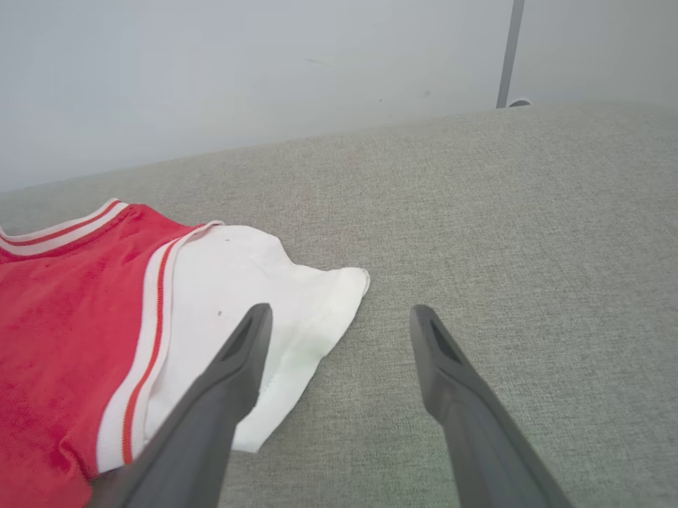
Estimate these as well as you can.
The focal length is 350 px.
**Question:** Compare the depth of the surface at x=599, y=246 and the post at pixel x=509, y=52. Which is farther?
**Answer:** The post at pixel x=509, y=52.

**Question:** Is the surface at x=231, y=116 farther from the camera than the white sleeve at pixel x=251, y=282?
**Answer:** Yes.

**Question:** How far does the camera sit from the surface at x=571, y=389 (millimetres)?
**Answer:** 151 mm.

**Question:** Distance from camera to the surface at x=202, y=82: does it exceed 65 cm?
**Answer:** No.

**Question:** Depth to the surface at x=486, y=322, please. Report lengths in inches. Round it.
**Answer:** 7 in.

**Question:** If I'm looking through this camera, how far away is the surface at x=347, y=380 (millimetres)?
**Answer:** 167 mm.

